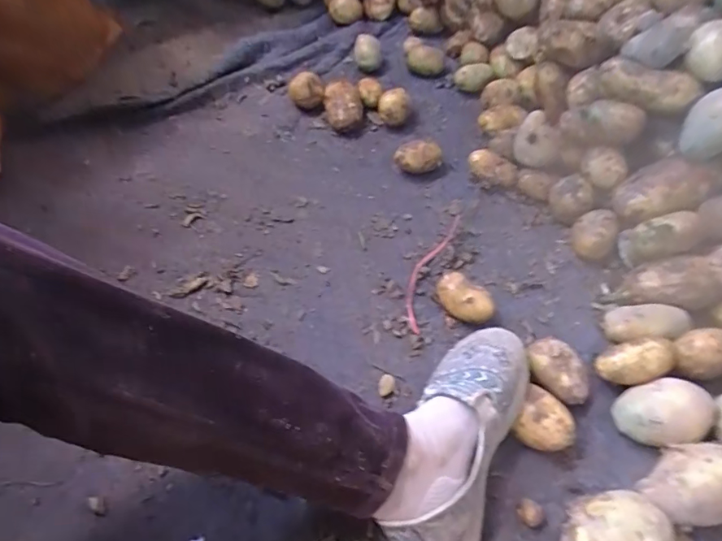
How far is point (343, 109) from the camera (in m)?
0.694
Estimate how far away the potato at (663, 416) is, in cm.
48.1
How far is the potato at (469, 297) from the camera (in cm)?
56.0
